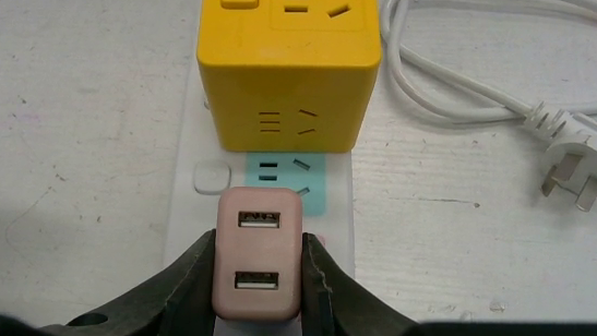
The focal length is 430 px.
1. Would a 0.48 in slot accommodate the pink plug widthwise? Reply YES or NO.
NO.
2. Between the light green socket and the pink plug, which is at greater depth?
The light green socket.
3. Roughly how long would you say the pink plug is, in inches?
Approx. 1.5 in.
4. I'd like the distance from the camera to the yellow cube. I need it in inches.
Approx. 5.4 in.
